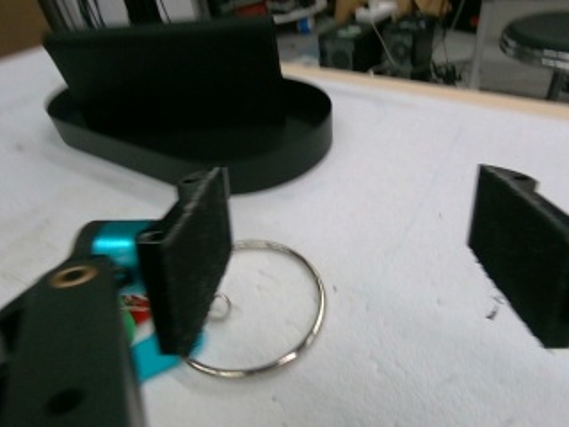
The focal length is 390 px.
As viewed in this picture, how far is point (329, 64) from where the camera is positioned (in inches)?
63.33

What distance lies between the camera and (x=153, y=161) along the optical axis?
0.30m

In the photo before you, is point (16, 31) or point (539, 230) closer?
point (539, 230)

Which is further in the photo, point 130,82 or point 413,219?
point 130,82

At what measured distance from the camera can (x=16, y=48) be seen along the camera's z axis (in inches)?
67.70

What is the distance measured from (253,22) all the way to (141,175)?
150mm

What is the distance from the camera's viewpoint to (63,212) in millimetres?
297

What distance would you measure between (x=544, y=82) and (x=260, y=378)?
6.920 feet

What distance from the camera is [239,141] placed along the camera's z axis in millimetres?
345

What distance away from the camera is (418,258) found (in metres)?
0.22

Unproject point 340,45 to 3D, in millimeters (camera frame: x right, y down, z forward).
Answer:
(227, -674, 1531)

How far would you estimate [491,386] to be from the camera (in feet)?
0.51

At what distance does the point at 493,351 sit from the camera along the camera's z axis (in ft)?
0.55

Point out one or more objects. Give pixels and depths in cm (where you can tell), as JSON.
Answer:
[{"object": "silver ring", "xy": [287, 308]}, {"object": "tray", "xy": [299, 125], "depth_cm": 35.3}]

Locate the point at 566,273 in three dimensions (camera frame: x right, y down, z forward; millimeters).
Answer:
(55, 12, 70)

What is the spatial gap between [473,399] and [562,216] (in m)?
0.11

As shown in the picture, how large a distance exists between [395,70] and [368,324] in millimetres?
1640
